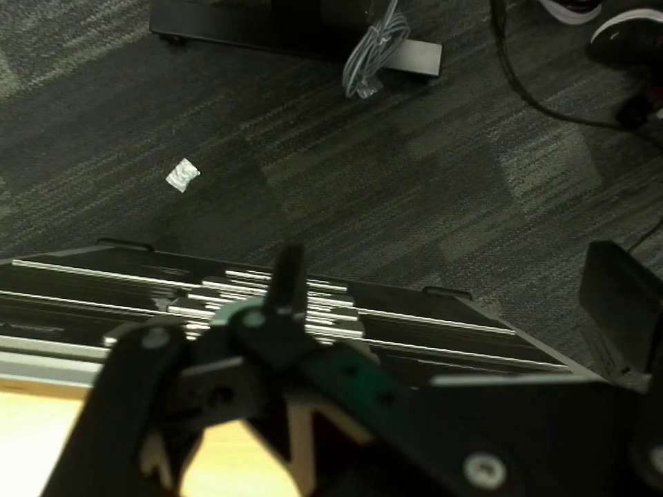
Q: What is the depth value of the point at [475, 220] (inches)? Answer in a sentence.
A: The point at [475, 220] is at a depth of 45.4 inches.
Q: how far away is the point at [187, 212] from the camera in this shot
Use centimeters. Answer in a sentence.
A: Along the camera's viewing axis, the point at [187, 212] is 114.6 centimeters out.
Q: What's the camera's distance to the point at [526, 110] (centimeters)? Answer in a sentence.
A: In this image, the depth of the point at [526, 110] is roughly 112.8 centimeters.
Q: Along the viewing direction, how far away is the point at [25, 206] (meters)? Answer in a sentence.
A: The range from the camera to the point at [25, 206] is 1.144 meters.
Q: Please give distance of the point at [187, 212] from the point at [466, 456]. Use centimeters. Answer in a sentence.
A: Between the point at [187, 212] and the point at [466, 456], the distance is 113.1 centimeters.
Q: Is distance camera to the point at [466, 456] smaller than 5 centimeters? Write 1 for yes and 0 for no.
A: 0
